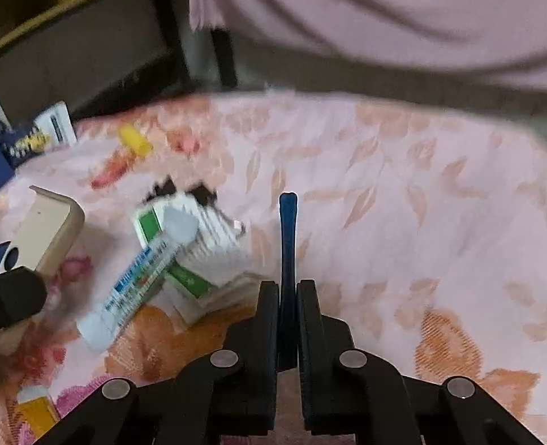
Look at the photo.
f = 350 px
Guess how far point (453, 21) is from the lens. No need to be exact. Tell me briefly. About 67 centimetres.
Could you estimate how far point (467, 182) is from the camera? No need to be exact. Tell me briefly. Roughly 17 centimetres from the viewpoint.
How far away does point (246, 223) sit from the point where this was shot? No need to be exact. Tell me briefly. 20 centimetres.
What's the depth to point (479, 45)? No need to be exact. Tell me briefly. I'd say 67 centimetres.
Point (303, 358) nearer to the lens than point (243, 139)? yes
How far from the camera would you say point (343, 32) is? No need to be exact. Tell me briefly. Point (343, 32) sits about 84 centimetres away.
